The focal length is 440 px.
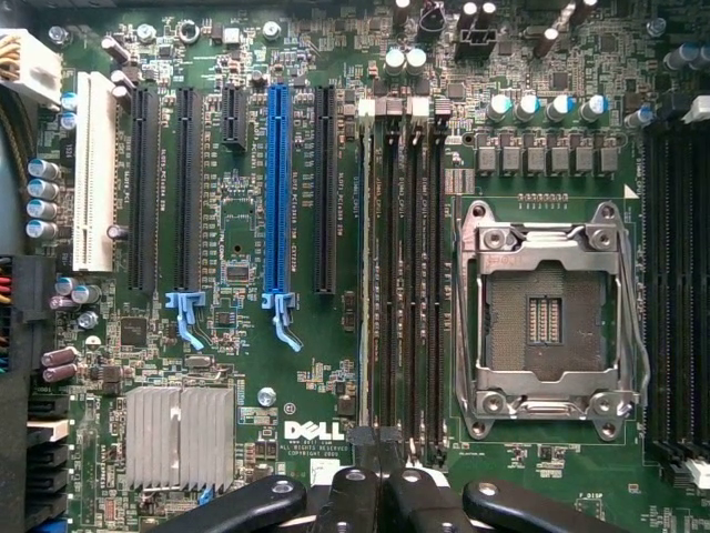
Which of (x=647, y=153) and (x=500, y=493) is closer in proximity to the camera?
(x=500, y=493)

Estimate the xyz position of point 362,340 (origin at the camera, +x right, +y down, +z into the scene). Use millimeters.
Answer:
(3, 26, 167)

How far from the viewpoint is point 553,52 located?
19.4 centimetres

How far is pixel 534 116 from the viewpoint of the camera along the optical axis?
193mm

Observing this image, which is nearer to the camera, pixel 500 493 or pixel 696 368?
pixel 500 493

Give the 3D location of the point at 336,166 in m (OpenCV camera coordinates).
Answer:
(-0.008, -0.047, 0.194)

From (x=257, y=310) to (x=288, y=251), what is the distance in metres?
0.030

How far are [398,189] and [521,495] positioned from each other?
0.134m

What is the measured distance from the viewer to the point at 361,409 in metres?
0.187

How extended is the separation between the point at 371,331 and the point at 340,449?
0.054m

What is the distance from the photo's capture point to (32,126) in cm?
20.0

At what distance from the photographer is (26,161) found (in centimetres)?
19.8

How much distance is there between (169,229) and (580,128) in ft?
0.626

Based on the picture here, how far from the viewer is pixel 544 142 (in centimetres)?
19.3

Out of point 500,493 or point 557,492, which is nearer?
point 500,493

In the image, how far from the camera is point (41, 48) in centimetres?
19.0

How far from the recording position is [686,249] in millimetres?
188

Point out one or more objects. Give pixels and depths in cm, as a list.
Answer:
- empty CPU socket (544, 317): 18.9 cm
- ram (365, 267): 19.0 cm
